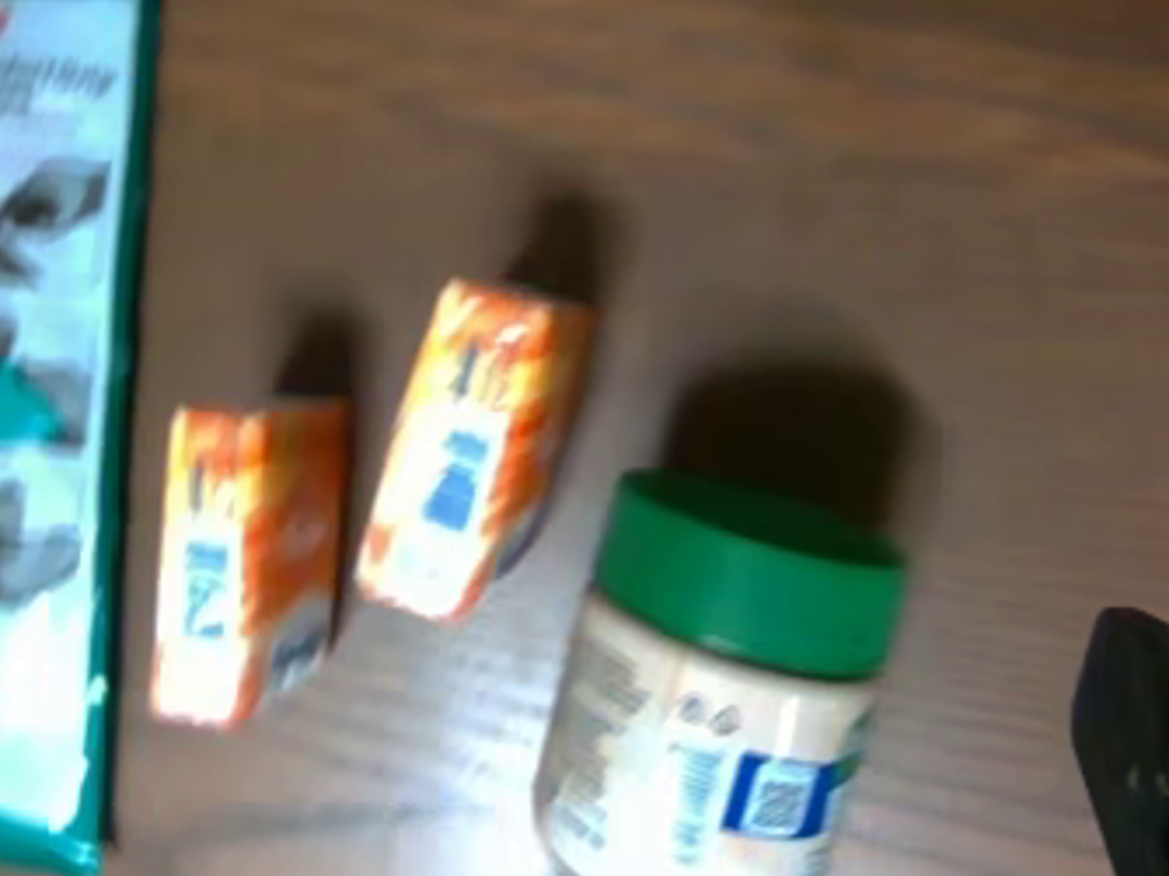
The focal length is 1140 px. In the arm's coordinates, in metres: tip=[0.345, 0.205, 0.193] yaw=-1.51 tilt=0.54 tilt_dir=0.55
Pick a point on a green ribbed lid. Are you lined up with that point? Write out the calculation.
Green ribbed lid: pixel (741, 570)
Spot straight below the gripper: (678, 505)
Offset right in the image: about 0.013 m
Offset up in the image: about -0.011 m
Image right, in the arm's axes = (cos(yaw), sin(yaw)) = (cos(-1.51), sin(-1.51)) = (0.061, -0.998)
Image up, in the arm's axes = (-sin(yaw), cos(yaw)) = (0.998, 0.061)
Move = offset right * image right + offset up * image up = 0.013 * (0.061, -0.998) + (-0.011) * (0.998, 0.061) = (-0.010, -0.014) m
New position = tip + move = (0.345, 0.205) + (-0.010, -0.014) = (0.335, 0.191) m
Length of the move = sqrt((-0.010)^2 + (-0.014)^2) = 0.017 m
Lined up (within 0.02 m)? 0.017 < 0.02, so yes
